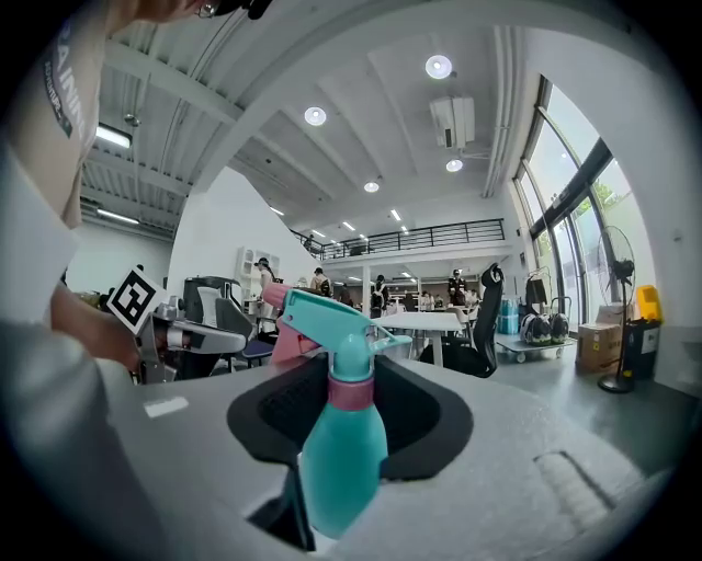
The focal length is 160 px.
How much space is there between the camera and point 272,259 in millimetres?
3695

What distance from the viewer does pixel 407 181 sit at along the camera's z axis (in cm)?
580.7

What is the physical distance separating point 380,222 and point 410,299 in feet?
14.216

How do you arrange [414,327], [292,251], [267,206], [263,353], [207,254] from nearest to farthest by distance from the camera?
[414,327] → [263,353] → [207,254] → [267,206] → [292,251]

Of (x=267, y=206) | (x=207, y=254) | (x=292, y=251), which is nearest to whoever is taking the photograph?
(x=207, y=254)

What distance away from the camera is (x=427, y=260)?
205.67 inches

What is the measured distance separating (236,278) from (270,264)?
857mm

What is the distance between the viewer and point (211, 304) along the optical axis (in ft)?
4.117

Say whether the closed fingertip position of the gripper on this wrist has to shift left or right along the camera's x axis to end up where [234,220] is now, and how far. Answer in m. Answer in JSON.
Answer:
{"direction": "left", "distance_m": 2.483}

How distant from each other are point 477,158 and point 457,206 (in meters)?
1.835

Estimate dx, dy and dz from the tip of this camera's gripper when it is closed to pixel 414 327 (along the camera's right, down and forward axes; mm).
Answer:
(334, 205, 719)

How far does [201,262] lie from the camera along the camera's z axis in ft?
7.775

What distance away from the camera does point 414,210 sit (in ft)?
19.454

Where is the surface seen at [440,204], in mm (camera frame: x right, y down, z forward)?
(3268, -2735, 5423)

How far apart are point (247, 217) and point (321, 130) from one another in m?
3.532

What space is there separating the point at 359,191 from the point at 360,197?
0.306 metres

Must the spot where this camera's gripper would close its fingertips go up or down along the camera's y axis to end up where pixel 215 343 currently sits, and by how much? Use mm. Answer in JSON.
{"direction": "down", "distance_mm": 31}

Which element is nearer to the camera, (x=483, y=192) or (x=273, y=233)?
(x=273, y=233)

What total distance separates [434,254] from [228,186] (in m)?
5.972

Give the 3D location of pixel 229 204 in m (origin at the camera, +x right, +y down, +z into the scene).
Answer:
(-2.573, -1.558, 2.864)

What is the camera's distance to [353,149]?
4.726 meters

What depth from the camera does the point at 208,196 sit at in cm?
243.4

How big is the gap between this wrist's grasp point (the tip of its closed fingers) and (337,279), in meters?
7.582

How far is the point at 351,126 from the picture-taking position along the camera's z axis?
3.817 m

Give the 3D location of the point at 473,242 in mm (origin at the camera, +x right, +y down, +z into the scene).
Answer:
(3822, -1119, 4497)

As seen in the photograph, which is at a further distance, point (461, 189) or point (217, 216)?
point (461, 189)

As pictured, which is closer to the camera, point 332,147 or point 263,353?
point 263,353
